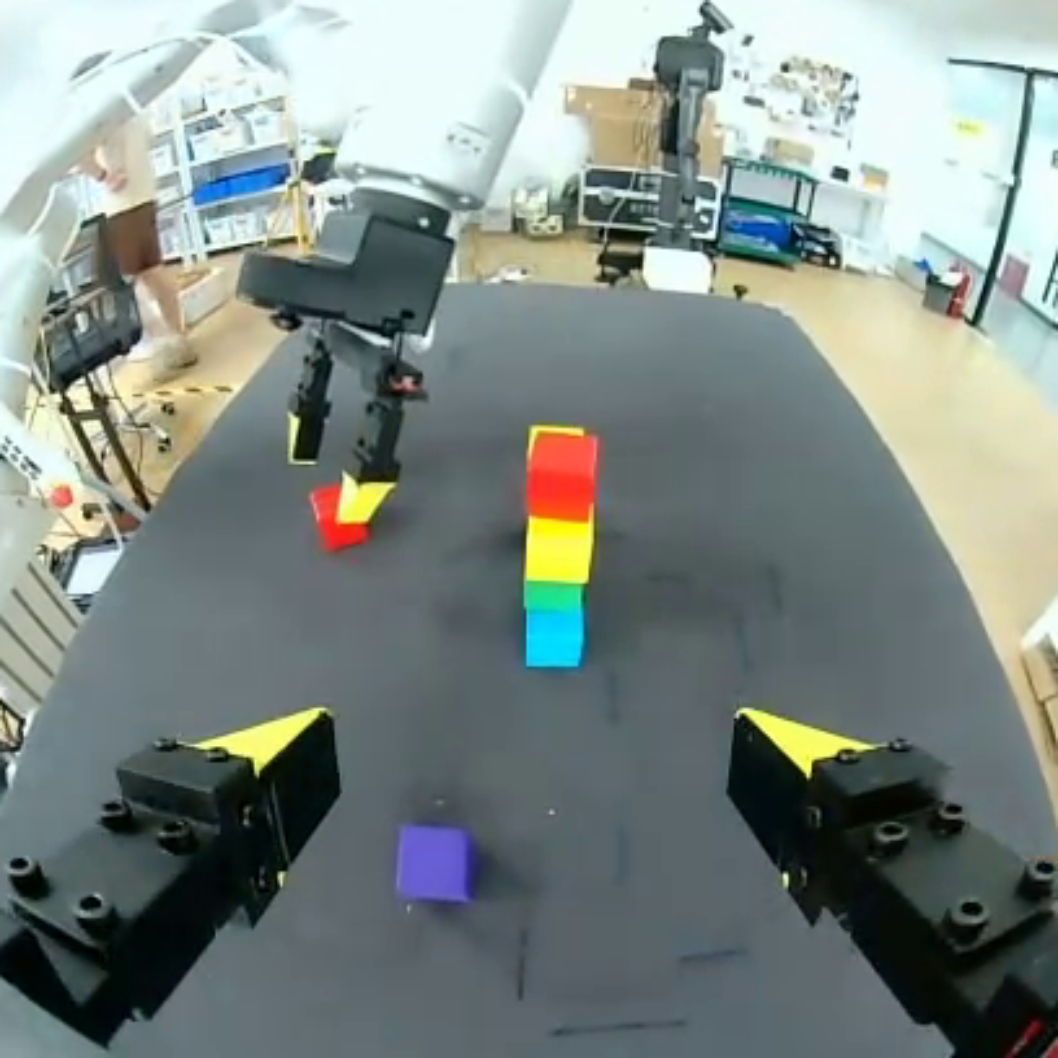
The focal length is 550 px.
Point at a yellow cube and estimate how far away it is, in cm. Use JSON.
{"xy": [556, 545], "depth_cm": 25.9}
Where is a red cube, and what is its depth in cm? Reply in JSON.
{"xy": [564, 460], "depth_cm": 24.4}
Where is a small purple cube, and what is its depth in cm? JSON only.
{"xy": [436, 854], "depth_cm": 19.8}
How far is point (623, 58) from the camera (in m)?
2.732
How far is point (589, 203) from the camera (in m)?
3.229
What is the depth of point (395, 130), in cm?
22.1
